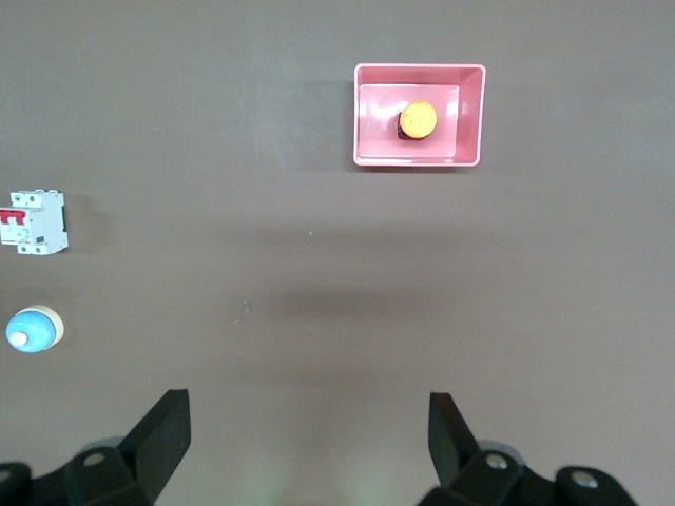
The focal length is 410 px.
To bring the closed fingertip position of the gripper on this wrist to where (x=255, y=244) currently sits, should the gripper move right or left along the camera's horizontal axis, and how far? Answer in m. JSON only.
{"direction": "left", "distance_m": 0.104}

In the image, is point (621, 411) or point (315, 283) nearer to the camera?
point (315, 283)

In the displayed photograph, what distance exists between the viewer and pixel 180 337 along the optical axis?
58.6 cm

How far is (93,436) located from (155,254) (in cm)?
31.4

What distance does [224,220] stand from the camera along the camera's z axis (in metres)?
0.549

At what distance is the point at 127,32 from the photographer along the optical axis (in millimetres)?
496

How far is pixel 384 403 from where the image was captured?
2.010 feet

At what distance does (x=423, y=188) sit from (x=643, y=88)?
1.001 feet

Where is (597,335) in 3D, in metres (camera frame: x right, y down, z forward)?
(0.376, 0.119, 0.592)

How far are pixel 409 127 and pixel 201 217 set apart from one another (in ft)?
0.967

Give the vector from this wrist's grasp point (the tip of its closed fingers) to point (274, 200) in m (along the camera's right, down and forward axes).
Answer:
(-0.076, -0.131, 0.380)

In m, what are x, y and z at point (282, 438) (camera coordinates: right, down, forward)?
(-0.089, 0.282, 0.624)

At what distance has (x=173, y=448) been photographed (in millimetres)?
135

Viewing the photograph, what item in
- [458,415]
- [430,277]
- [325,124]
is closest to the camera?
[458,415]

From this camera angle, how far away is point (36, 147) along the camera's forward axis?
1.721ft

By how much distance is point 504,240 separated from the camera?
559 mm

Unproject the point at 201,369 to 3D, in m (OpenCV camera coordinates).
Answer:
(-0.203, 0.169, 0.598)

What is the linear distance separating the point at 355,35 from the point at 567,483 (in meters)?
0.520

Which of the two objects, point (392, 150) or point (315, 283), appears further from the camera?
point (315, 283)

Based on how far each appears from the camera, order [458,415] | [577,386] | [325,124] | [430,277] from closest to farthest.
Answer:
[458,415] < [325,124] < [430,277] < [577,386]

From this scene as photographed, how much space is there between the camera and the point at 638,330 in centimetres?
59.1

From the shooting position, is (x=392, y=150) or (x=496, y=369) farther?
(x=496, y=369)

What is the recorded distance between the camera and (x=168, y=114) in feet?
1.698

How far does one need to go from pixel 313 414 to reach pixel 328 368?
8.1 centimetres

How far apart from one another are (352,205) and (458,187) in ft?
0.467

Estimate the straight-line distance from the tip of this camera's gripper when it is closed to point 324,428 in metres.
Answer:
0.502

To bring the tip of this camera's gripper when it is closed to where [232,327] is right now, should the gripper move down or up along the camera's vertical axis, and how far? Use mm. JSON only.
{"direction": "down", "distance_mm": 44}
